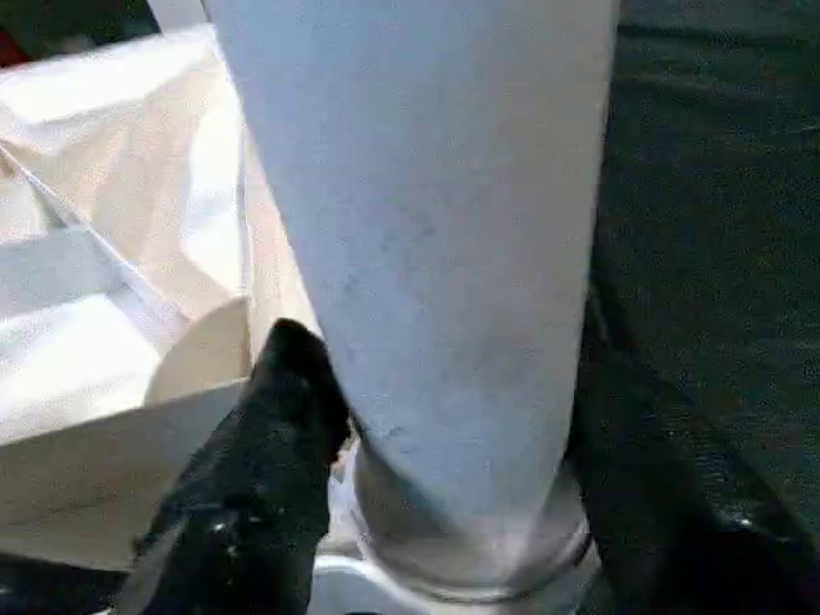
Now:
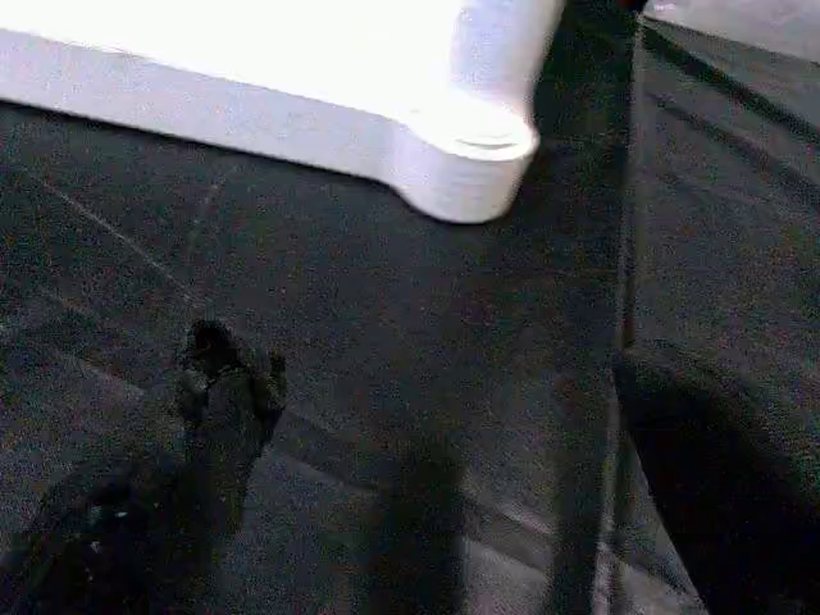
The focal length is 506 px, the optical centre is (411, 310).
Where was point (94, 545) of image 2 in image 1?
on the gripper
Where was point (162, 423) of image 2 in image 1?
on the gripper
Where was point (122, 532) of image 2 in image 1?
on the gripper
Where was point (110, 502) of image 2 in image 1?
on the gripper
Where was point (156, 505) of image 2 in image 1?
on the gripper
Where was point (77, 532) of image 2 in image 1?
on the gripper
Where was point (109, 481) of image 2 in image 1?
on the gripper
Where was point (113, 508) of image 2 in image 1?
on the gripper
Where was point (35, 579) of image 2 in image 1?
on the gripper
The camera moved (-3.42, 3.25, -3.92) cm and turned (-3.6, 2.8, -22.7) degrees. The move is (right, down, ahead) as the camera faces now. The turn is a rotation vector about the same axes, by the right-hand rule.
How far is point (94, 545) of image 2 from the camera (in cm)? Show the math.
Same point in image 1: it moves with the camera, so can't triangulate
Depth by eye ≈ 5.3 cm
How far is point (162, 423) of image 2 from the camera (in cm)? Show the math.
Same point in image 1: it moves with the camera, so can't triangulate
Depth by eye ≈ 6.5 cm
